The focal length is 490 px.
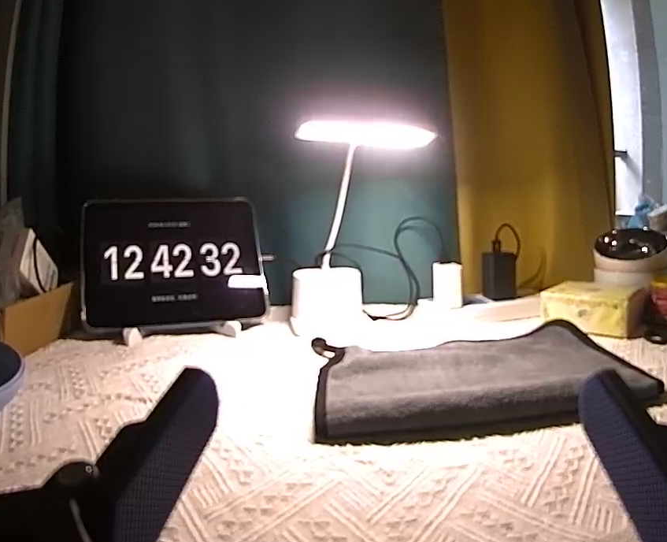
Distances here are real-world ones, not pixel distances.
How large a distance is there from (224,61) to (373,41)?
0.731 feet

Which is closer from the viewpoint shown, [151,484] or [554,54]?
[151,484]

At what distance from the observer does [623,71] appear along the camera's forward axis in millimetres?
2110

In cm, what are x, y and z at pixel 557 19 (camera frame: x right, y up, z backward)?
(33.1, 38.3, -60.3)

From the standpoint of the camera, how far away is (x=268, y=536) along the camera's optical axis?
0.237 metres

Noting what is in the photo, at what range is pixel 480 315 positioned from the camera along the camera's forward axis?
25.31 inches

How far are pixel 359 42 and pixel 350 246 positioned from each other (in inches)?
11.85

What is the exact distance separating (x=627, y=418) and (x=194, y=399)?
9.3 cm

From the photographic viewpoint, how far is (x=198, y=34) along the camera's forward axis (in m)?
0.647

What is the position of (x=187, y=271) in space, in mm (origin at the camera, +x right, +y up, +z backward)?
(-198, -2, -632)

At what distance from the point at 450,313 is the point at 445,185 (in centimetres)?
19.7

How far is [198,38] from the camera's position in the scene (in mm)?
648

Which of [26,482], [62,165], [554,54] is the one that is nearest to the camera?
[26,482]

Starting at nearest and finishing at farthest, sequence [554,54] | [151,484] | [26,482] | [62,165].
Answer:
[151,484] → [26,482] → [554,54] → [62,165]

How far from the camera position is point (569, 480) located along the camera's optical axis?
0.861 ft

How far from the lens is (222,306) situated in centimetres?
63.4

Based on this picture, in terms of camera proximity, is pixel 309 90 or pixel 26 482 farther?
pixel 309 90

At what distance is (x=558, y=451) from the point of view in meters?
0.299

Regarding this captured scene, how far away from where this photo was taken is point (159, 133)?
667mm

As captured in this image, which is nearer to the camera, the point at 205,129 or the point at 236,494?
the point at 236,494

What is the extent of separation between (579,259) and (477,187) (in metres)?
0.204

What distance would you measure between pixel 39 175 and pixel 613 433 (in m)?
0.771

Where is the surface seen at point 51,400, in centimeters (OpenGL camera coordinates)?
(-26.6, -12.2, -38.5)
